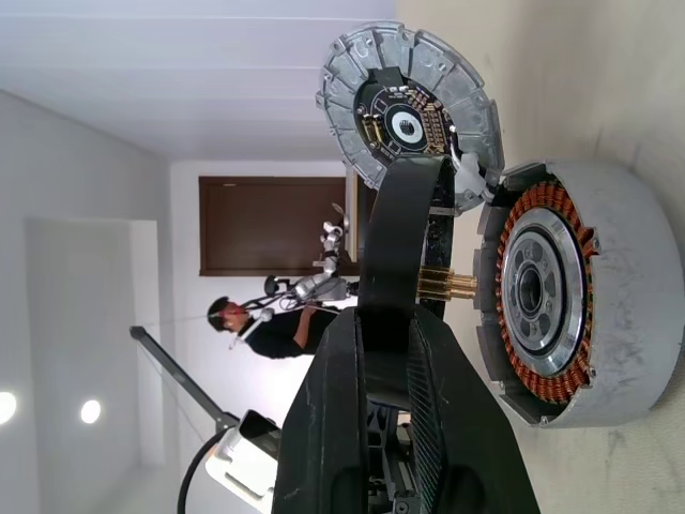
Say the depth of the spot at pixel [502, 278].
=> About 18 cm.
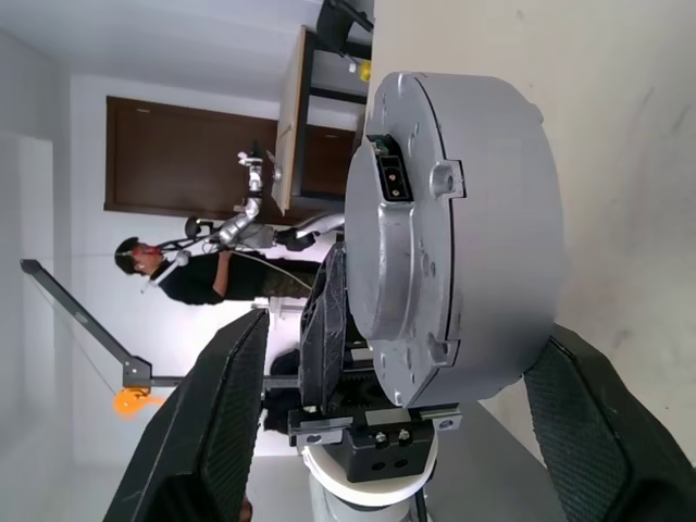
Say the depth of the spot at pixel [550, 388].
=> About 8 cm.
